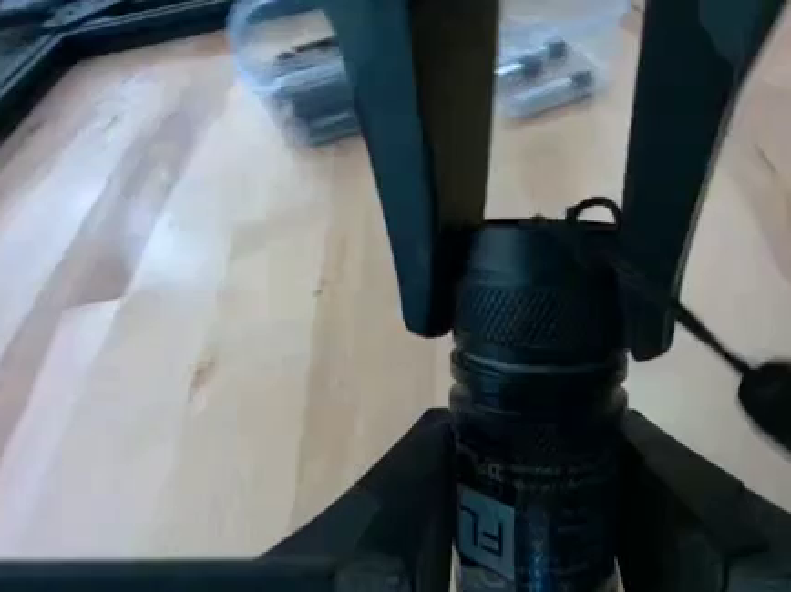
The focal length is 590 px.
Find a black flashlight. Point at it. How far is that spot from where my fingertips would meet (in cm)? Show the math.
Where the fingertips would meet: at (530, 433), depth: about 11.0 cm
Black flashlight: at (536, 408), depth: about 8.2 cm
Ahead = object depth - fingertip depth = 8.2 - 11.0 = -2.8 cm
Right of the fingertips: about -0.2 cm
Down from the fingertips: about -0.8 cm
Distance = sqrt(ahead^2 + right^2 + down^2) = sqrt((-2.8)^2 + (-0.2)^2 + (-0.8)^2) = 2.9 cm
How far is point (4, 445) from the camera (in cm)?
21.4
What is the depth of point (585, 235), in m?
0.081
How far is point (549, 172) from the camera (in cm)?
27.4
